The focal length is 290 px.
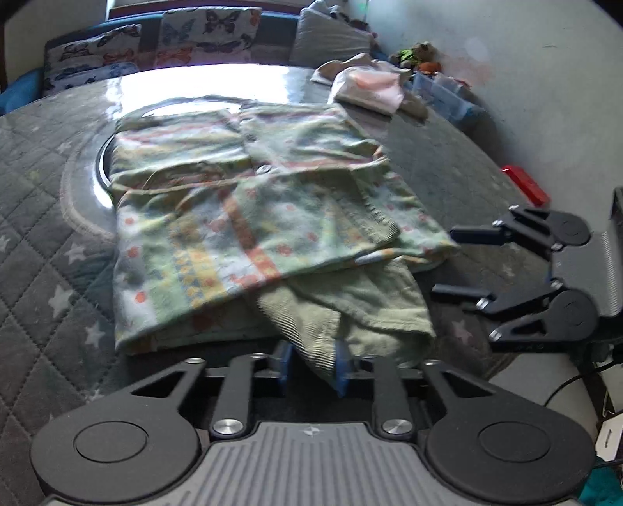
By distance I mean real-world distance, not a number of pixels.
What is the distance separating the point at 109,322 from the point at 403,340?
20.5 cm

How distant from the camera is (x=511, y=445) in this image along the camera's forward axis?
0.138ft

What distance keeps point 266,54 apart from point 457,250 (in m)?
1.979

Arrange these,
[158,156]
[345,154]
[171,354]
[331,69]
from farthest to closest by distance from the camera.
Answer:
[331,69] → [345,154] → [158,156] → [171,354]

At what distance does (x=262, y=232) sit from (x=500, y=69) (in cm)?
196.1

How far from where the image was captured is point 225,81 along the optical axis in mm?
456

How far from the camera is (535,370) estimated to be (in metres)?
0.219

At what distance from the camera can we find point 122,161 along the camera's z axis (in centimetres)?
25.2

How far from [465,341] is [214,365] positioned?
8.02 inches

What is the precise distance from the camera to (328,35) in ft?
5.330

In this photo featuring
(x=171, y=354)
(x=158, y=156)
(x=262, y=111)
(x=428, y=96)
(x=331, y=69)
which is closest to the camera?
(x=171, y=354)

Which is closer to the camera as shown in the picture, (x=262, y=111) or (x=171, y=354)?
(x=171, y=354)

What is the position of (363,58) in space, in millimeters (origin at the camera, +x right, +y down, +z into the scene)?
(130, -504, 614)

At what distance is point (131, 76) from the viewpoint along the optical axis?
16.89 inches

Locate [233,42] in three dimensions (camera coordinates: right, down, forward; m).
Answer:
(-0.484, -1.328, 1.407)

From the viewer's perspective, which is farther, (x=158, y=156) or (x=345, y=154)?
(x=345, y=154)

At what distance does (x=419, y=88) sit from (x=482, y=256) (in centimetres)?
168.9

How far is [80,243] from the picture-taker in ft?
0.607

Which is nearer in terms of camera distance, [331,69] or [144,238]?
[144,238]

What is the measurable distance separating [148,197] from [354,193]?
0.634 feet

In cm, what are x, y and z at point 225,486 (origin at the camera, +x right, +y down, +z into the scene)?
(-1.6, 4.3, 3.9)

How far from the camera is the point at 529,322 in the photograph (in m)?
0.152

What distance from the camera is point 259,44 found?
156.9cm
